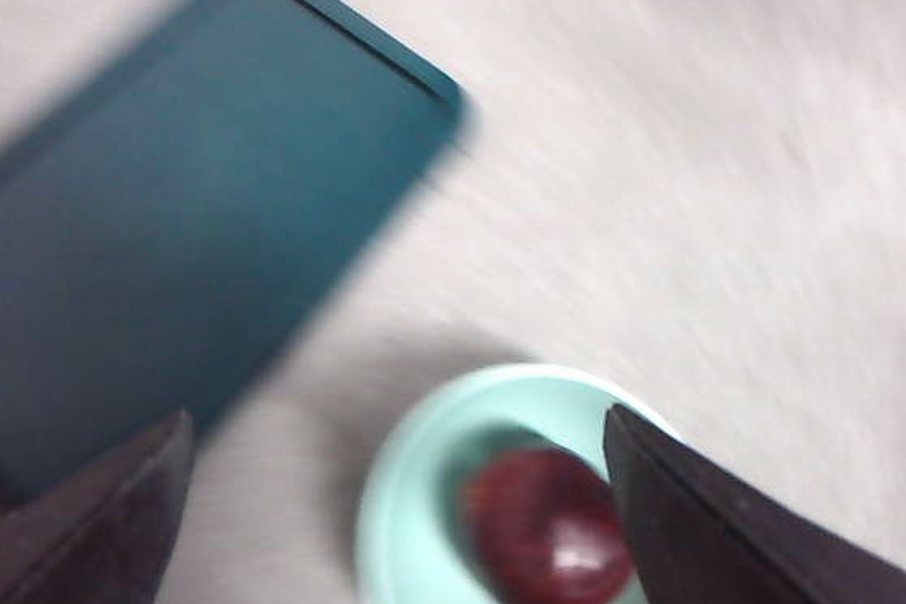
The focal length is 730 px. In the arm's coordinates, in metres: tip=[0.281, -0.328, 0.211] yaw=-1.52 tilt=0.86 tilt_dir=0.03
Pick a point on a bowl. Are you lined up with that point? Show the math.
Bowl: pixel (419, 587)
Where the gripper would land if it went straight down: (392, 558)
Gap right in the image ≈ 0.009 m
Gap up in the image ≈ -0.010 m
Image right, in the arm's axes = (cos(yaw), sin(yaw)) = (cos(-1.52), sin(-1.52)) = (0.051, -0.999)
Image up, in the arm's axes = (-sin(yaw), cos(yaw)) = (0.999, 0.051)
Move = gap right * image right + gap up * image up = 0.009 * (0.051, -0.999) + (-0.010) * (0.999, 0.051) = (-0.010, -0.010) m
Target = tip + move = (0.281, -0.328) + (-0.010, -0.010) = (0.271, -0.338) m
Length of the move = sqrt((-0.010)^2 + (-0.010)^2) = 0.014 m
Lined up (within 0.02 m)? 0.014 < 0.02, so yes
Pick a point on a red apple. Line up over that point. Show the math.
Red apple: pixel (538, 511)
Where the gripper would land if it went straight down: (392, 558)
Gap right in the image ≈ 0.047 m
Gap up in the image ≈ 0.009 m
Image right, in the arm's axes = (cos(yaw), sin(yaw)) = (cos(-1.52), sin(-1.52)) = (0.051, -0.999)
Image up, in the arm's axes = (-sin(yaw), cos(yaw)) = (0.999, 0.051)
Move = gap right * image right + gap up * image up = 0.047 * (0.051, -0.999) + 0.009 * (0.999, 0.051) = (0.011, -0.046) m
Target = tip + move = (0.281, -0.328) + (0.011, -0.046) = (0.292, -0.374) m
Length of the move = sqrt(0.011^2 + (-0.046)^2) = 0.047 m
Already lined up (within 0.02 m)? 0.047 >= 0.02, so no
